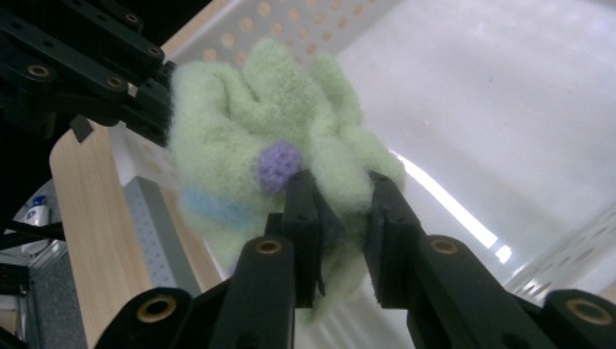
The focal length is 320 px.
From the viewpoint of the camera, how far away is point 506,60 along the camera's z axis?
199mm

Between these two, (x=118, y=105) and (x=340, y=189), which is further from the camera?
(x=118, y=105)

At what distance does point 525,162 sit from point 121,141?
222 mm

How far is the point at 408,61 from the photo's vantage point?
0.741ft

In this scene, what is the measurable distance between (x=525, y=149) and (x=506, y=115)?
0.078 feet

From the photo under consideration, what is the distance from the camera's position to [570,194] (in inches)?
6.22

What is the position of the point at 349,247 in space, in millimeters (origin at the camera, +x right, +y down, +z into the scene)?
(12, 22, 94)

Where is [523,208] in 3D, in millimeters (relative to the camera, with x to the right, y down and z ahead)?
(112, 18, 163)

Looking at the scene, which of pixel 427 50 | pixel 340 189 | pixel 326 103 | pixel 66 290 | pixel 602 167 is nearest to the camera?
pixel 340 189

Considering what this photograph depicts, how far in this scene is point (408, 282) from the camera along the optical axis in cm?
7.6

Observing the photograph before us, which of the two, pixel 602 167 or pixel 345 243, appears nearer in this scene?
pixel 345 243

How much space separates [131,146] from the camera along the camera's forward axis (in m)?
0.174

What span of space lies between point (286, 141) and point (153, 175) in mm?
104

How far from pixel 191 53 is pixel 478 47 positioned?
187 mm

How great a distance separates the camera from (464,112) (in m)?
0.196

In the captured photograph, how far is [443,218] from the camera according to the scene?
0.176 metres

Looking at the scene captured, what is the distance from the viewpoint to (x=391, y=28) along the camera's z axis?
0.244 m

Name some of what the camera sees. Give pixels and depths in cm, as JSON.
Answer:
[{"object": "toy", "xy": [247, 124], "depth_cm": 10.8}, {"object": "purple knob", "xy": [278, 165], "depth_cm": 9.4}]
